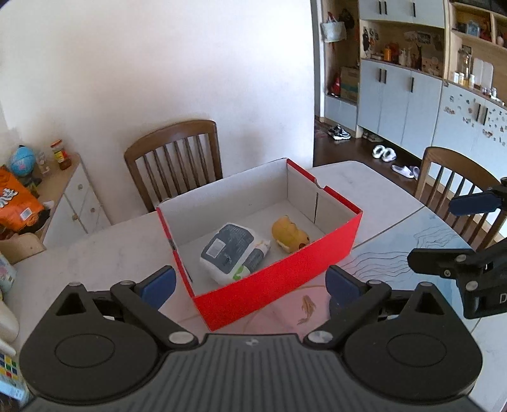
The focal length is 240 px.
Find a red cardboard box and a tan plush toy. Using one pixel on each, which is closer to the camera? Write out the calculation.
Red cardboard box: pixel (252, 198), depth: about 49.5 cm
Tan plush toy: pixel (291, 238), depth: about 40.6 cm
Depths: 40.6 < 49.5
Closer: tan plush toy
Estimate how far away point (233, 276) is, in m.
0.35
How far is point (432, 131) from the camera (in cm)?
153.7
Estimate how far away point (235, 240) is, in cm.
40.5
